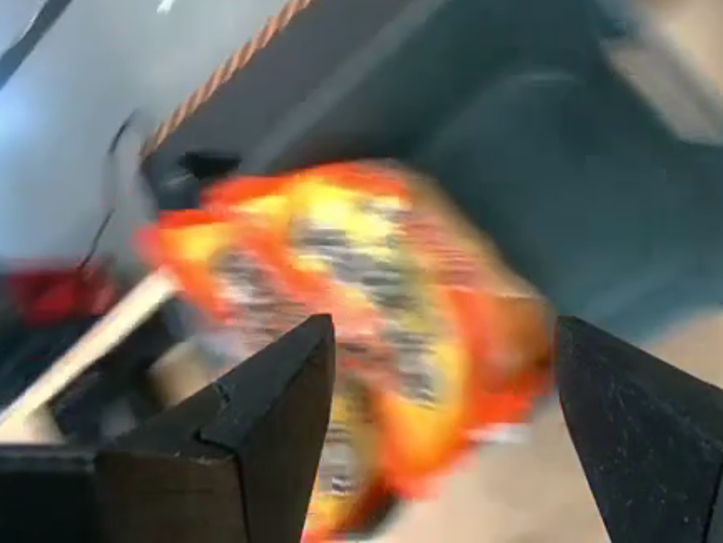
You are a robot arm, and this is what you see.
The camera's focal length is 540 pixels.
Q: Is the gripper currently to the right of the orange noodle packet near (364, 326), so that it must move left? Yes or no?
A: yes
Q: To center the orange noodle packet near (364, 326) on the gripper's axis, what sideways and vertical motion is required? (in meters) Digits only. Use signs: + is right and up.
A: [-0.02, -0.03]
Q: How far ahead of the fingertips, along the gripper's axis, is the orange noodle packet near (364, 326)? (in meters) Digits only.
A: 0.06
